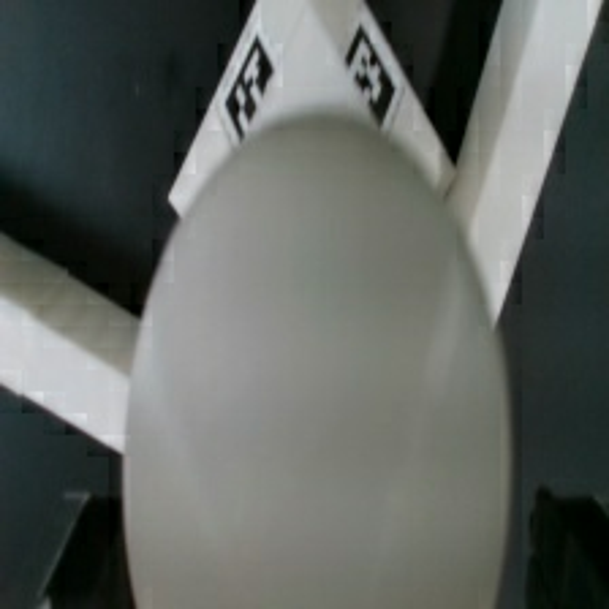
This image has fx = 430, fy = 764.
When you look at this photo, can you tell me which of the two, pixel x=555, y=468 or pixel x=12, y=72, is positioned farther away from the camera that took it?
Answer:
Pixel x=555, y=468.
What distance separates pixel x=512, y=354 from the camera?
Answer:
~8.2 inches.
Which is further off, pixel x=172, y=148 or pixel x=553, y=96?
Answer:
Pixel x=172, y=148.
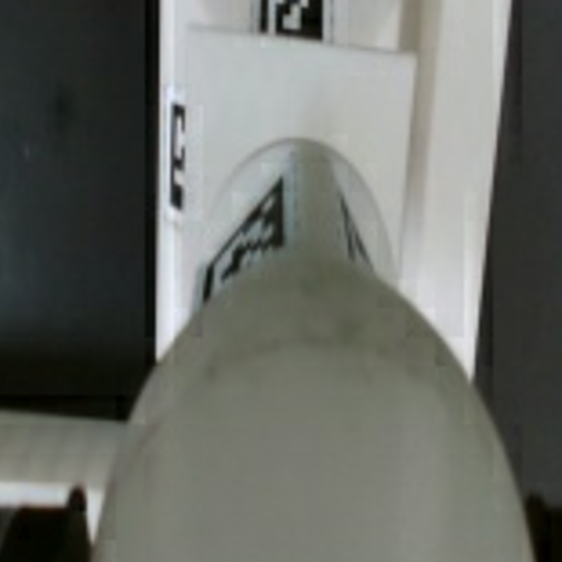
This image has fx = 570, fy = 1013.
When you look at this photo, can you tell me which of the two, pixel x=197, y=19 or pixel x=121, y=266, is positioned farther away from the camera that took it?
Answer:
Pixel x=121, y=266.
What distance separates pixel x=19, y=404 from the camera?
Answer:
~8.6 inches.
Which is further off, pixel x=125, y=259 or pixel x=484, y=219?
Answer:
Pixel x=125, y=259.
